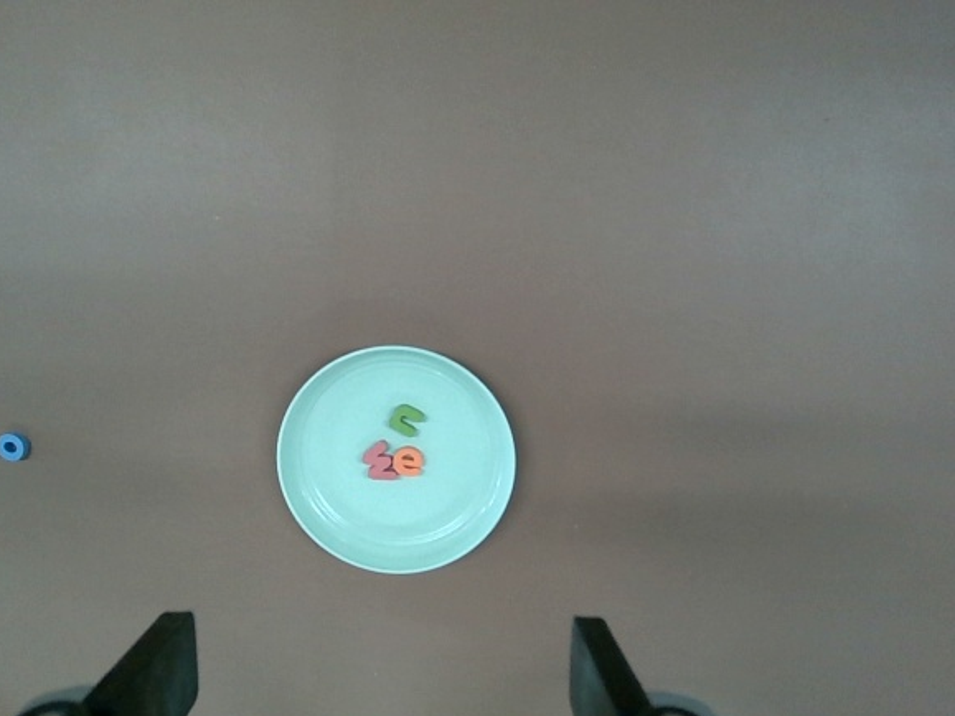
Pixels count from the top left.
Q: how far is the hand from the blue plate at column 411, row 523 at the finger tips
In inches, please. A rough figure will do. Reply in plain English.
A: Straight-line range from the fingertips to the blue plate: 16 inches.
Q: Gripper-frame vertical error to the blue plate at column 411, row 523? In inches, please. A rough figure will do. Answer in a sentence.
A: For the arm to point straight at the blue plate at column 411, row 523, its up/down shift in the end effector's frame is 4 inches down.
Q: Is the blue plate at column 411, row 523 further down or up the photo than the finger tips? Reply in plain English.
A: The blue plate at column 411, row 523 is further up in the photo.
